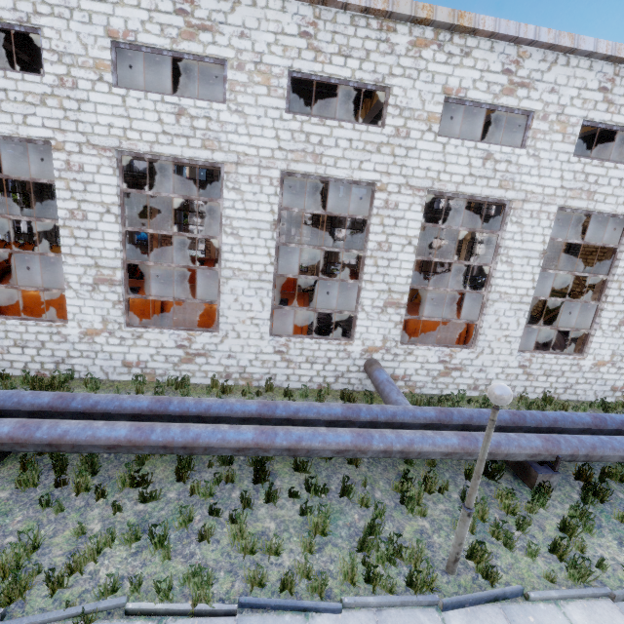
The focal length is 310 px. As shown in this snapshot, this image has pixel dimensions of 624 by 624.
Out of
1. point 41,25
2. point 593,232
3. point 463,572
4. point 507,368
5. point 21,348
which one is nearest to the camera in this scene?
point 463,572

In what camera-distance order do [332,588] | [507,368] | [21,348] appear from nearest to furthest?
[332,588] < [21,348] < [507,368]

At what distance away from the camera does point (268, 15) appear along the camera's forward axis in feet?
26.5

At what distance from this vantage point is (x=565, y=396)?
12117 mm

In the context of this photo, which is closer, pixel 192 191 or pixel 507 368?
pixel 507 368

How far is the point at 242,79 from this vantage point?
8383 millimetres

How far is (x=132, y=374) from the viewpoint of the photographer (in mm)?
10180

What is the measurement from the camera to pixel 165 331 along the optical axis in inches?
391

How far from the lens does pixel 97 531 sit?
4.92m

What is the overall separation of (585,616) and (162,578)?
257 inches

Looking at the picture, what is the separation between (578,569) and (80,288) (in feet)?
43.2

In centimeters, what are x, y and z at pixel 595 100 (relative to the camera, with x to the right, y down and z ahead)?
(855, -637, 941)

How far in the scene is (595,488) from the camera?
721 cm

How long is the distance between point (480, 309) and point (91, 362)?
43.1ft

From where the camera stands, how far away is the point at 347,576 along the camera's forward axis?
496 centimetres

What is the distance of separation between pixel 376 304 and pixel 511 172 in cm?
581

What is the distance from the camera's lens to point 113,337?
32.2 feet

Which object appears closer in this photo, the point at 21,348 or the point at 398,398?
the point at 398,398

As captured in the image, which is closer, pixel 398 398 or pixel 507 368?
pixel 398 398

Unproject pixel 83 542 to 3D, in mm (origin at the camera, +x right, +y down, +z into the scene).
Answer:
(-3756, 3788, 5125)

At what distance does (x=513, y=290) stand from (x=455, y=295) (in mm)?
15416

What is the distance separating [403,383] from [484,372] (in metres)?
3.07

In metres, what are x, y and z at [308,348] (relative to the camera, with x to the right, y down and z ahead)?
(-0.12, 1.24, 10.55)
